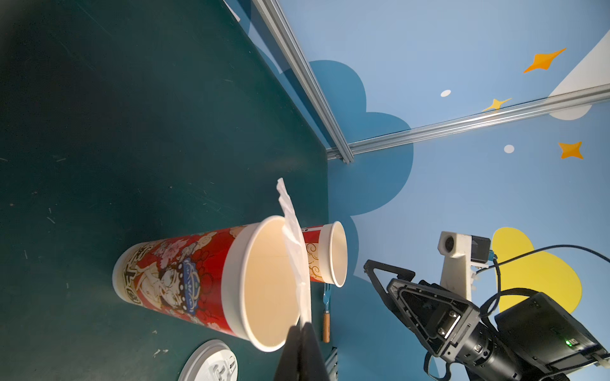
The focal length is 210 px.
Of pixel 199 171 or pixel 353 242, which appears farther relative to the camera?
pixel 353 242

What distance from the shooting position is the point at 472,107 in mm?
656

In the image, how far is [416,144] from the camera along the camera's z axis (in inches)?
29.70

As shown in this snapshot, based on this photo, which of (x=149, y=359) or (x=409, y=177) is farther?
(x=409, y=177)

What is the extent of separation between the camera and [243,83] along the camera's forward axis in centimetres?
39.7

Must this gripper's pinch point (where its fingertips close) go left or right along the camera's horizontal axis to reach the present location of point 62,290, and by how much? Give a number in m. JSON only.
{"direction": "left", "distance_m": 0.192}

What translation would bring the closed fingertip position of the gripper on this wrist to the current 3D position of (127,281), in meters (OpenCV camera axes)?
(-0.151, 0.011, 0.089)

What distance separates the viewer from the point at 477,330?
24.0 cm

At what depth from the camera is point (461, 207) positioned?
26.49 inches

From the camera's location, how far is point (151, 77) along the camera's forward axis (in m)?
0.247

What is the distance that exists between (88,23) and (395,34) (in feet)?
1.680

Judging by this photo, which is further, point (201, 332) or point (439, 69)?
point (439, 69)

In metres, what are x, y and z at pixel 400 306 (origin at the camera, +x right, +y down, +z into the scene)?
(0.113, 0.109, 0.244)

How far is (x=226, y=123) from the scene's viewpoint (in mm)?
349

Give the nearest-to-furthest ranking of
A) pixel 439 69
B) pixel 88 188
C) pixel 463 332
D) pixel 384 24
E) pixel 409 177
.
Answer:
pixel 88 188 < pixel 463 332 < pixel 384 24 < pixel 439 69 < pixel 409 177

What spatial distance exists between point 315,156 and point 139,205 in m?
0.566

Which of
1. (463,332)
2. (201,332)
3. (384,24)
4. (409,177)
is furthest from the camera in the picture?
(409,177)

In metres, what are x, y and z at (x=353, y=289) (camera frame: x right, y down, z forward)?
(0.186, 0.278, 0.753)

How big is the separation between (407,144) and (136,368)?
85.7cm

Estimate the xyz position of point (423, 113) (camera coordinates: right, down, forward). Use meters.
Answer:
(0.396, -0.276, 0.686)

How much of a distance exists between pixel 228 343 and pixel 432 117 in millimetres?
810

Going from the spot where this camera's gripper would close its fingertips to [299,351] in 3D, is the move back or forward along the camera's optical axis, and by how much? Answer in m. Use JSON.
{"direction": "back", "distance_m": 0.020}

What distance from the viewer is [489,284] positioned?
606 mm

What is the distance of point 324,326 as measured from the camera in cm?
65.1

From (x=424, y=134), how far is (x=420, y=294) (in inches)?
25.65

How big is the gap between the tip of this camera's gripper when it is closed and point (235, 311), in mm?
43

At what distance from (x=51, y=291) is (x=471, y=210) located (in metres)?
0.878
